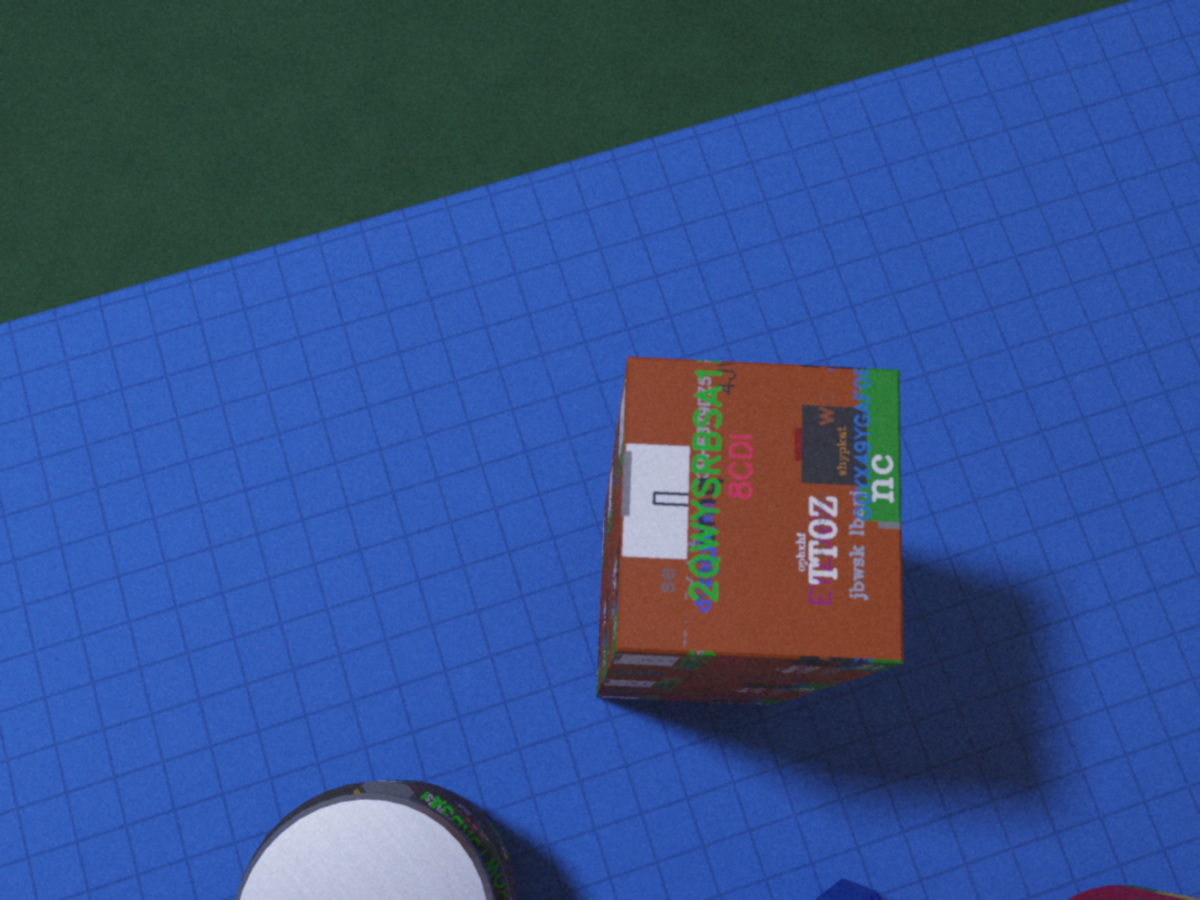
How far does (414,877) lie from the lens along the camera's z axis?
0.405 m

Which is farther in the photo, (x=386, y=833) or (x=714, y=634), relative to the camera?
(x=386, y=833)

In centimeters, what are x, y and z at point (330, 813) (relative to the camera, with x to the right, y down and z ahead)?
(-8.4, 11.3, 40.9)

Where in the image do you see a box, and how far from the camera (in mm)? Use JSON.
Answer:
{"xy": [750, 531], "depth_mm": 321}

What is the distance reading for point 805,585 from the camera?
1.046 ft

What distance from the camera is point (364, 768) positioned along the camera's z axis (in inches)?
19.91

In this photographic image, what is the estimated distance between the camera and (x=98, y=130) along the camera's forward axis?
1.472 m

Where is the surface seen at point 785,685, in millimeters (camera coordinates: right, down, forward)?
(57, 72, 405)

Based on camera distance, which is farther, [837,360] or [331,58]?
[331,58]

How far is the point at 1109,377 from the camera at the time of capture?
551mm

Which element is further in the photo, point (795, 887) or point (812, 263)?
point (812, 263)

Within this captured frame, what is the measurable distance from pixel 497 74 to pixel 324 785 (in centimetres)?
114.1

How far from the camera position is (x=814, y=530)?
1.056ft

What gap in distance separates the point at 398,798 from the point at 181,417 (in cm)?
20.4

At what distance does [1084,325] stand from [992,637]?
140 millimetres

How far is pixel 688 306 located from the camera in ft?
1.816

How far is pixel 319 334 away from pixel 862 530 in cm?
29.5

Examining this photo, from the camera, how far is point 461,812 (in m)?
0.429
